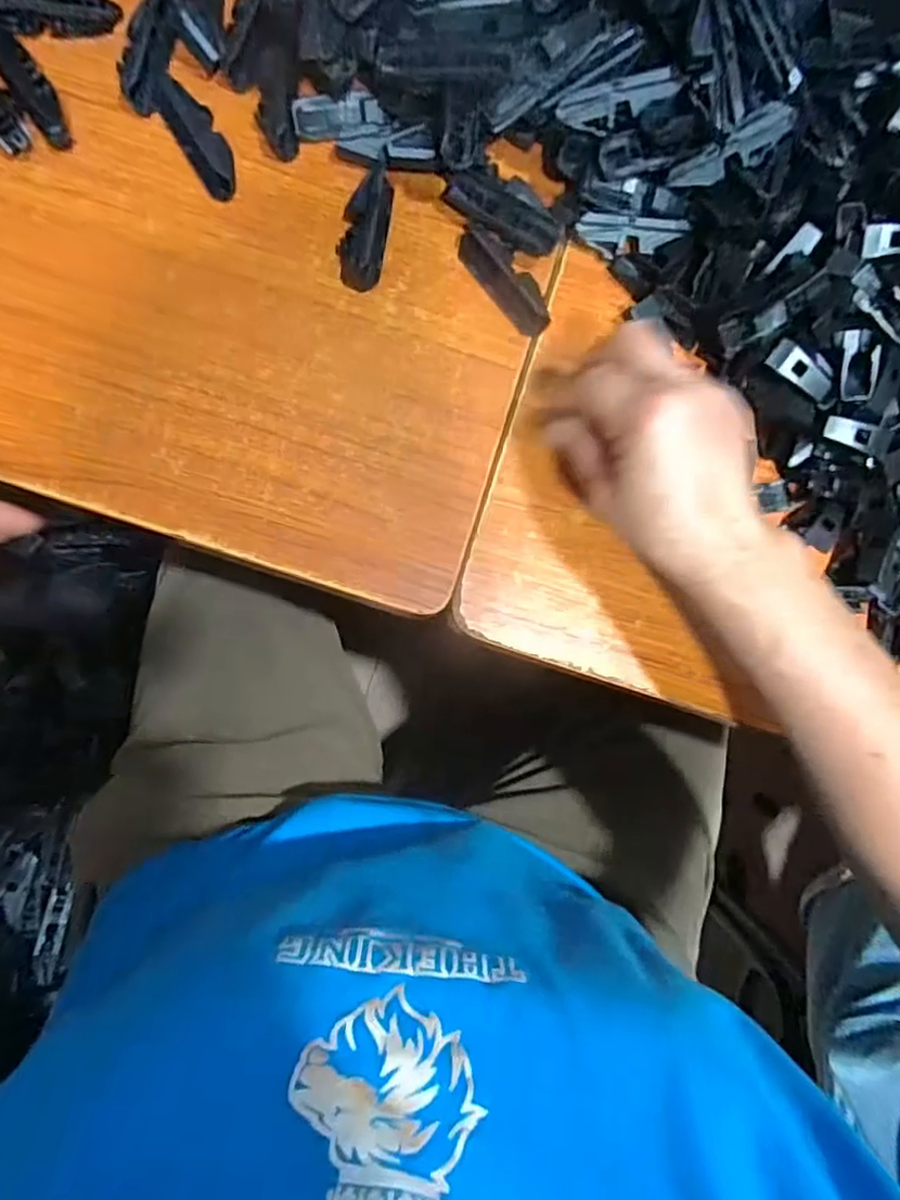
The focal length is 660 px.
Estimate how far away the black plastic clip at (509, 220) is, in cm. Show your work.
Opposite edges: (452, 177), (558, 243)
True span: about 7.5 cm
Span in the image = sqrt((558 - 452)^2 + (243 - 177)^2) = 125 px
Depth = focal length * true span / span in the image = 660 * 7.5 / 125 = 39.6 cm
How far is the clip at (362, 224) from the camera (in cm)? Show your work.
Opposite edges: (381, 156), (356, 292)
True span: about 8.1 cm
Span in the image = sqrt((381 - 356)^2 + (292 - 156)^2) = 138 px
Depth = focal length * true span / span in the image = 660 * 8.1 / 138 = 38.7 cm
